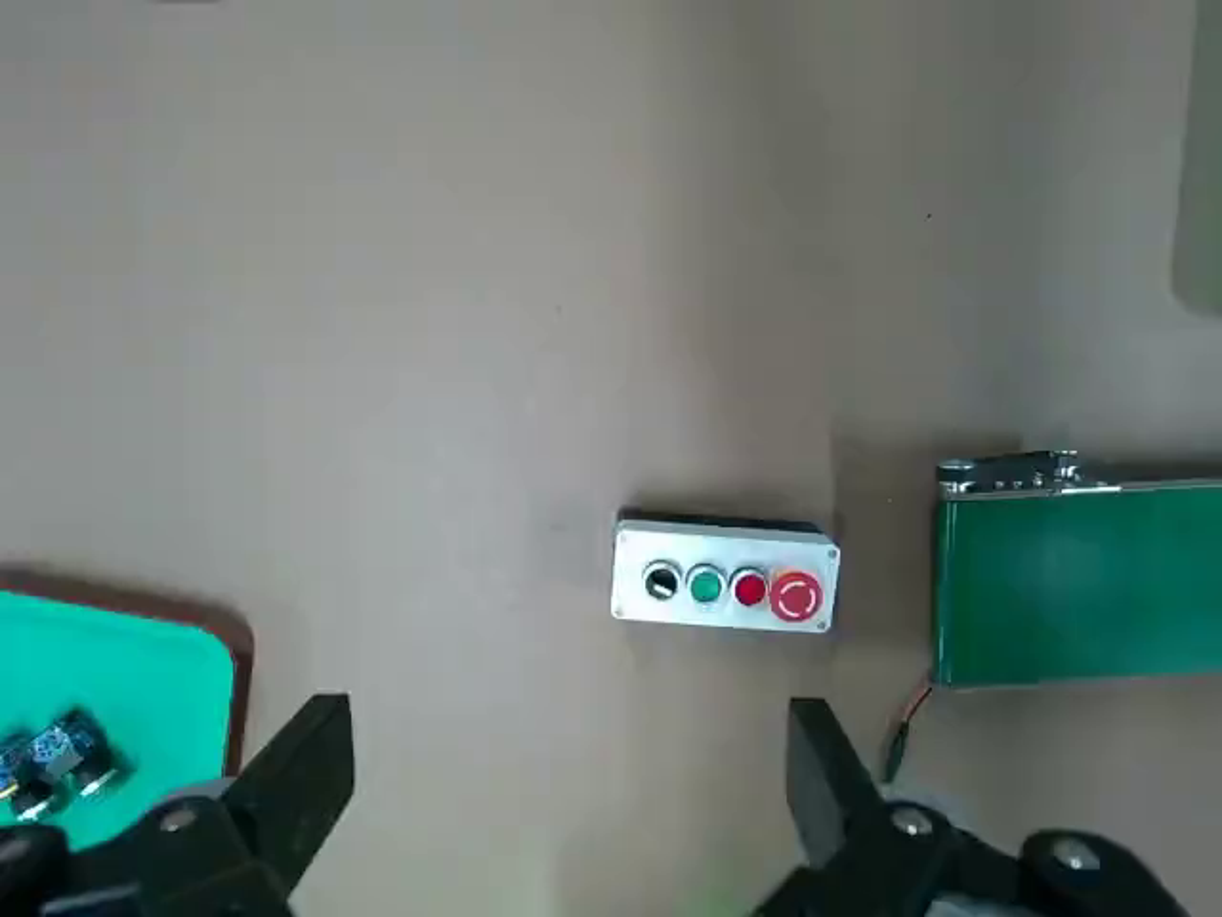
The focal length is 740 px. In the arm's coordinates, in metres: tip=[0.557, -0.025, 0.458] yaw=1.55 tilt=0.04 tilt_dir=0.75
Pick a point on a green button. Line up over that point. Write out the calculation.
Green button: at (707, 583)
Going straight down, the gripper lands at: (597, 443)
Error right in the picture ≈ 0.082 m
Error up in the picture ≈ -0.097 m
Picture right, in the arm's axes = (cos(yaw), sin(yaw)) = (cos(1.55), sin(1.55)) = (0.021, 1.000)
Picture up, in the arm's axes = (-sin(yaw), cos(yaw)) = (-1.000, 0.021)
Move = error right * picture right + error up * picture up = 0.082 * (0.021, 1.000) + (-0.097) * (-1.000, 0.021) = (0.099, 0.080) m
New position = tip + move = (0.557, -0.025) + (0.099, 0.080) = (0.656, 0.055) m
Length of the move = sqrt(0.099^2 + 0.080^2) = 0.127 m
Lined up before the move (within 0.02 m)? 0.127 >= 0.02, so no
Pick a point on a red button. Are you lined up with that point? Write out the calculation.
Red button: at (795, 591)
Going straight down, the gripper lands at: (597, 443)
Error right in the picture ≈ 0.146 m
Error up in the picture ≈ -0.101 m
Picture right, in the arm's axes = (cos(yaw), sin(yaw)) = (cos(1.55), sin(1.55)) = (0.021, 1.000)
Picture up, in the arm's axes = (-sin(yaw), cos(yaw)) = (-1.000, 0.021)
Move = error right * picture right + error up * picture up = 0.146 * (0.021, 1.000) + (-0.101) * (-1.000, 0.021) = (0.104, 0.144) m
New position = tip + move = (0.557, -0.025) + (0.104, 0.144) = (0.661, 0.119) m
Length of the move = sqrt(0.104^2 + 0.144^2) = 0.178 m
Lined up (within 0.02 m)? 0.178 >= 0.02, so no
